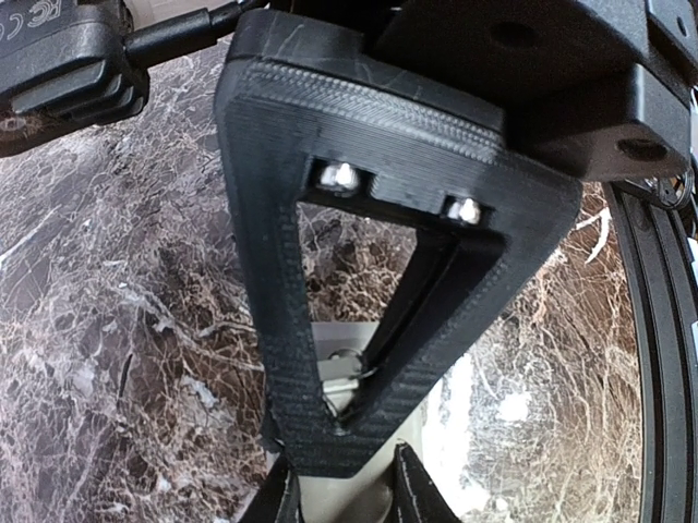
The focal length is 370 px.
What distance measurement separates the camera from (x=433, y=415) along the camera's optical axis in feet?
0.413

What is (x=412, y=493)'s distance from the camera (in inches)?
2.61

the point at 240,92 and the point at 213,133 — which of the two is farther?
the point at 213,133

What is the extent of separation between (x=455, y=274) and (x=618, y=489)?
14.3 cm

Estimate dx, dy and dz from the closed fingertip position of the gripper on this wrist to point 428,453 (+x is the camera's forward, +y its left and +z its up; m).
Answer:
(0.026, -0.029, -0.014)

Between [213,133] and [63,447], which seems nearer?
[63,447]

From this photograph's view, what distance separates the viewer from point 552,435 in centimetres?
12.3

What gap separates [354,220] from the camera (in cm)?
16.7

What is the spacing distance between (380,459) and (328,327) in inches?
2.13

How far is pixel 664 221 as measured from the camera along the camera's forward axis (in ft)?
0.642

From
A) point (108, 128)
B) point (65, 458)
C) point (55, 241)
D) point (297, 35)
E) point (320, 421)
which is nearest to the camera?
point (297, 35)

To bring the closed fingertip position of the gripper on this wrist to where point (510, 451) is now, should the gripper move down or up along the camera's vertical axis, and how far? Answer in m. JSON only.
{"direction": "down", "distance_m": 0.018}

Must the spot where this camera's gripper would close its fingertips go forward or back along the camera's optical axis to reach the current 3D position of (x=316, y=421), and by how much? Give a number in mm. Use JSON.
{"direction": "back", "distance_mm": 23}

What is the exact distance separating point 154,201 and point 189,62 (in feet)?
0.441

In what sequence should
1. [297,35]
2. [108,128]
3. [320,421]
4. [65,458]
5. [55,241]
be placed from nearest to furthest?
[297,35] → [320,421] → [65,458] → [55,241] → [108,128]

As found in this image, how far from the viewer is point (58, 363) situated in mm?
119

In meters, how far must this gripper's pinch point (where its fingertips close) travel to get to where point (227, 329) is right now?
0.069

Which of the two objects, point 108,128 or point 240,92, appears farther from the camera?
point 108,128

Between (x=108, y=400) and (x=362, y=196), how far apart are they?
12.5 centimetres

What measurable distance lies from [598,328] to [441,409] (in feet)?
0.306

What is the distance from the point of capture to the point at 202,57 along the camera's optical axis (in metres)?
0.234

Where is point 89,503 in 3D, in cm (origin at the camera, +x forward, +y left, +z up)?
(9.4, 9.0, -8.7)

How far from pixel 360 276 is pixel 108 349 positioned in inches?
4.22

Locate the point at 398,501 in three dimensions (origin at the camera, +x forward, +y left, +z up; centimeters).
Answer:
(6.4, -1.2, -4.8)

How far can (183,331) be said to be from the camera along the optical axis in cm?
13.3

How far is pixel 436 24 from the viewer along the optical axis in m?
0.037

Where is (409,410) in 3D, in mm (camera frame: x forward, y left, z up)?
(72, -14, -30)
